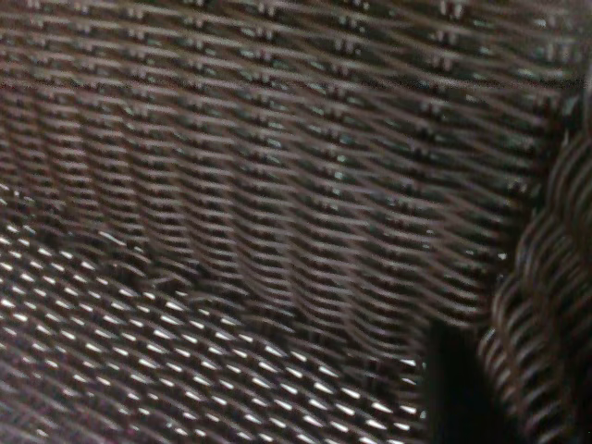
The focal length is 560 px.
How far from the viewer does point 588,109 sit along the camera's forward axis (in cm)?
14.2

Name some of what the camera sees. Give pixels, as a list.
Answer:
- weave [240,213]

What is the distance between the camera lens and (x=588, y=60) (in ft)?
0.45

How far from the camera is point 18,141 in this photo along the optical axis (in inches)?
9.33

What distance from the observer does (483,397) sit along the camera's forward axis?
9.6cm

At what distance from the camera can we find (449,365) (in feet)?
0.35

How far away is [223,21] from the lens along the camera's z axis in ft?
0.58
